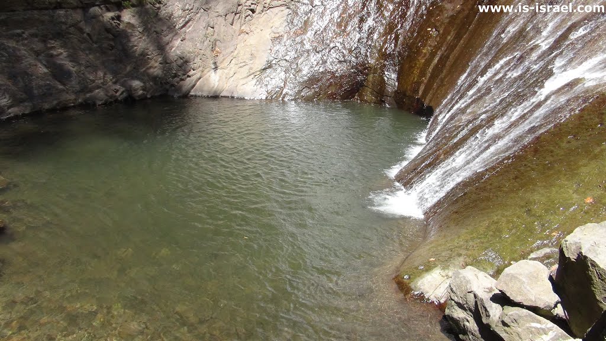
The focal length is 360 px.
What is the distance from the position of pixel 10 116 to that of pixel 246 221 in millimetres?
13241

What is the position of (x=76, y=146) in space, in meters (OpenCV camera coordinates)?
(-7.27, -0.77, 11.62)

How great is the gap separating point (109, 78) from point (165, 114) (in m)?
4.41

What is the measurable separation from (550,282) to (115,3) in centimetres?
1979

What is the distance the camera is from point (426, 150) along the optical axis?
9.34 m

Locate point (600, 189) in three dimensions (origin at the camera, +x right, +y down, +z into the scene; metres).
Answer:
(3.81, 0.25, 4.64)

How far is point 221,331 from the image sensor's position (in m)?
4.70

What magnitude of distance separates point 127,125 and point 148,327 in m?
11.3

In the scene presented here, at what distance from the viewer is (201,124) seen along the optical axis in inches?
561

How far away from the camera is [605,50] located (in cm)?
629

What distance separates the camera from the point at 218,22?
2003 centimetres

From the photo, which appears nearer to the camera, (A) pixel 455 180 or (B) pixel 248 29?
(A) pixel 455 180

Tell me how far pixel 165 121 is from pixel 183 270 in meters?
10.3

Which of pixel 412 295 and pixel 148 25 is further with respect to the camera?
pixel 148 25

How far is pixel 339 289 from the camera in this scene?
5.41 meters

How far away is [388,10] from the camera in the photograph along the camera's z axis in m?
17.9

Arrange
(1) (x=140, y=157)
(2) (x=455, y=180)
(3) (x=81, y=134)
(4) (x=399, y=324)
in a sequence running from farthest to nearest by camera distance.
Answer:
(3) (x=81, y=134) > (1) (x=140, y=157) > (2) (x=455, y=180) > (4) (x=399, y=324)

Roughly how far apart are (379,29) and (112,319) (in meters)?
17.3

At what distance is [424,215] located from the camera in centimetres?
723

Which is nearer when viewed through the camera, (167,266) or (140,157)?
(167,266)

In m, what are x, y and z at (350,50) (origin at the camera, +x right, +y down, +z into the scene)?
(2.45, -6.20, 18.67)

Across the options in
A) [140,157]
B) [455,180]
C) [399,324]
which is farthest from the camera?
[140,157]

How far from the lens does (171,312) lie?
4992 millimetres
